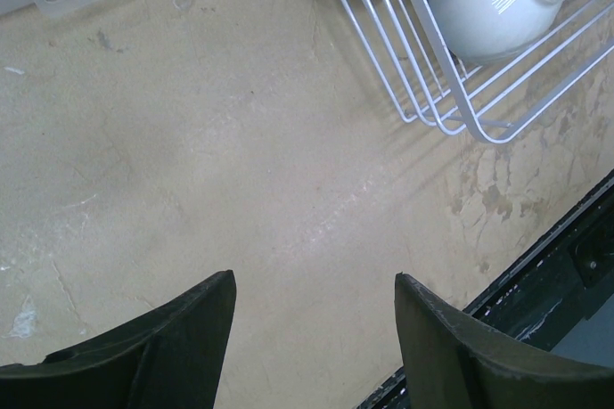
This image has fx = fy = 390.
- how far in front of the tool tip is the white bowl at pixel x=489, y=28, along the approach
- 21.4 centimeters
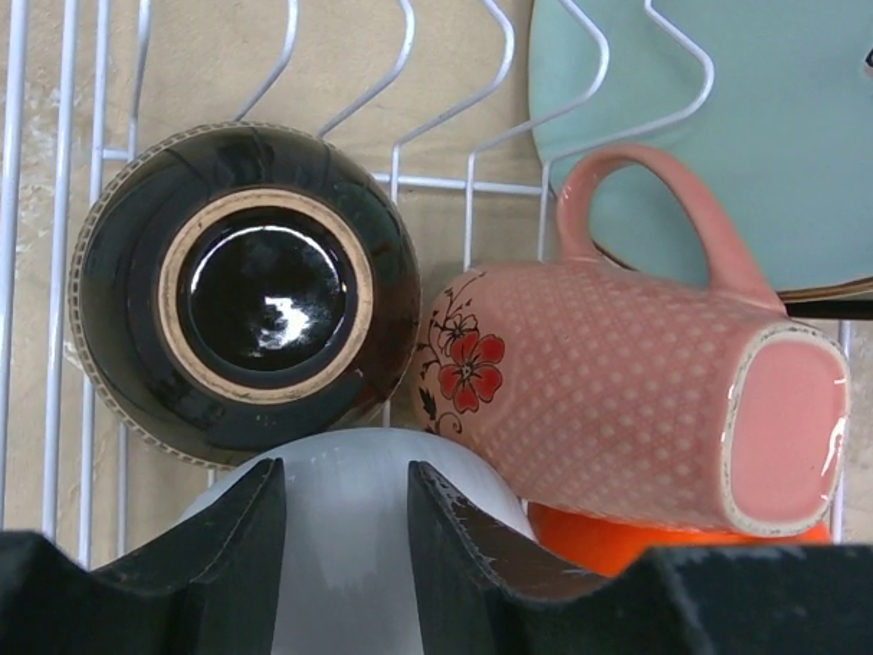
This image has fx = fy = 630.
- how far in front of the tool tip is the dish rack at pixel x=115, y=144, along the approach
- 12.8 centimeters
